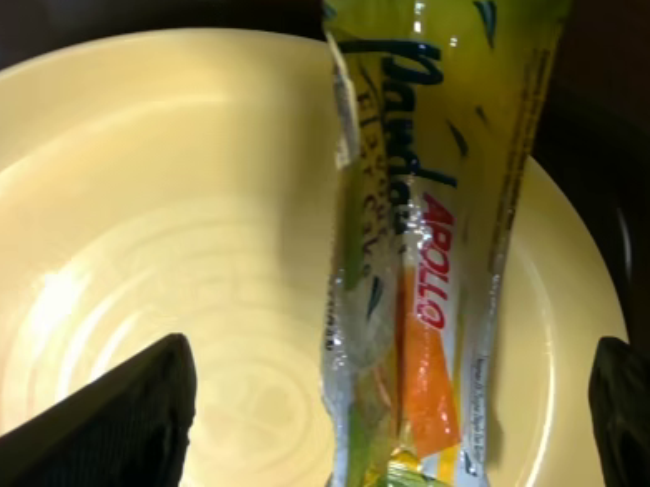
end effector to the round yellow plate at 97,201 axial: 0.038 m.
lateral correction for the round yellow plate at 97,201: Left.
